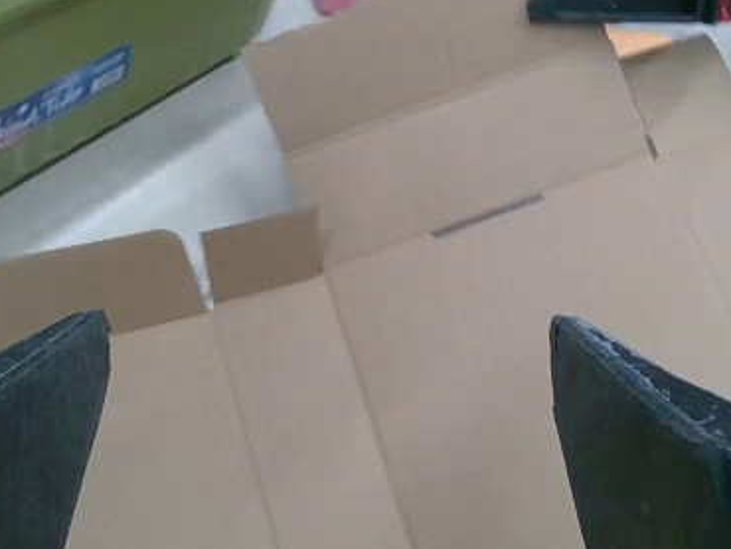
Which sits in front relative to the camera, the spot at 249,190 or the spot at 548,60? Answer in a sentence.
Pretty sure it's the spot at 548,60.
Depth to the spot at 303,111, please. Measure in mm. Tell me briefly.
378 millimeters or so.
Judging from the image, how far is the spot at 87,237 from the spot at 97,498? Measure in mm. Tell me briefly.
Around 135 millimeters, point to point.
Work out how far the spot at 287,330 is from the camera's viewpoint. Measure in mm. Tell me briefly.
Estimated at 396 millimeters.
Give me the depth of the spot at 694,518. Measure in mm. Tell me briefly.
Close to 87 millimeters.
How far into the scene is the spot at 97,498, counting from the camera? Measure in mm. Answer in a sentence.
It's about 355 millimeters away.
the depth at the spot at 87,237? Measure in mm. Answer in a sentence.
I'd estimate 410 millimeters.
